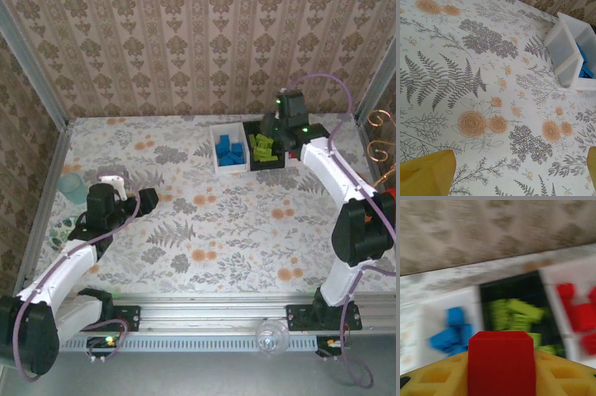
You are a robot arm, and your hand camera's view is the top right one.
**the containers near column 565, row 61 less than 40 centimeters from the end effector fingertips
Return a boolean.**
true

